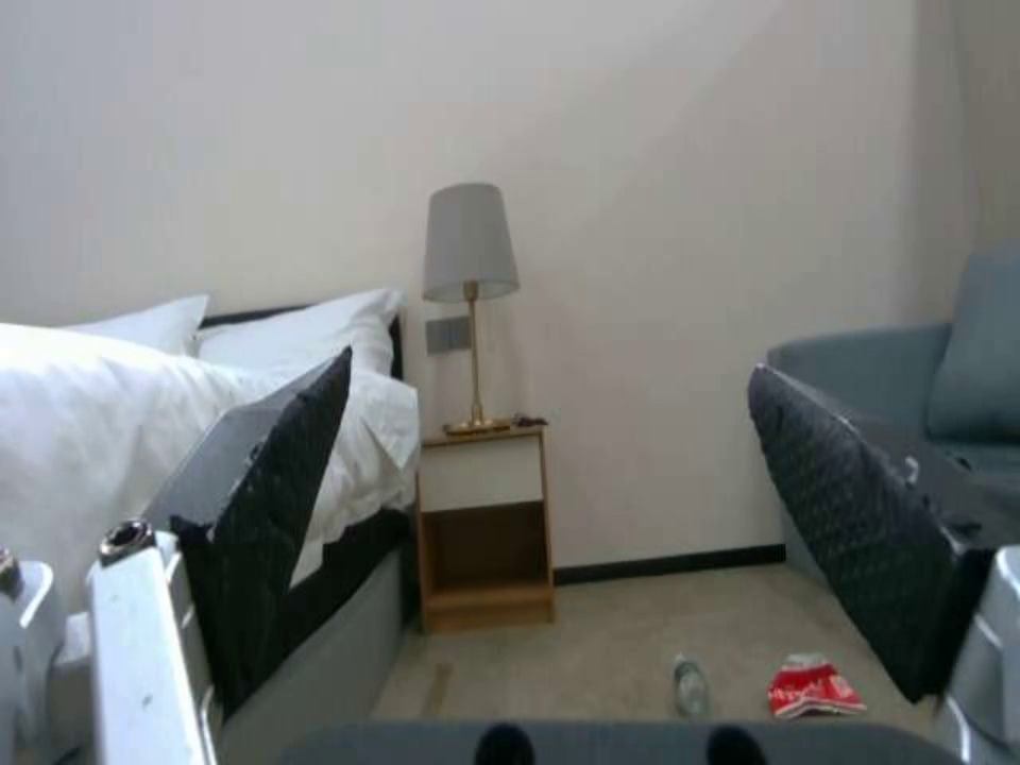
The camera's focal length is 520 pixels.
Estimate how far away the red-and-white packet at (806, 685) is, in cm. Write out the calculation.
Real span ≈ 15.1 cm
Opposite edges: (767, 689), (848, 682)
Span in pixels = √((848 - 767)² + (689 - 682)²) = 81 px
Distance from the camera = focal length · real span / span in pixels = 520 · 15.1 / 81 = 96.9 cm
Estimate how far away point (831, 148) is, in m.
1.90
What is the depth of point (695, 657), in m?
1.25
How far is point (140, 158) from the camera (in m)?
2.01
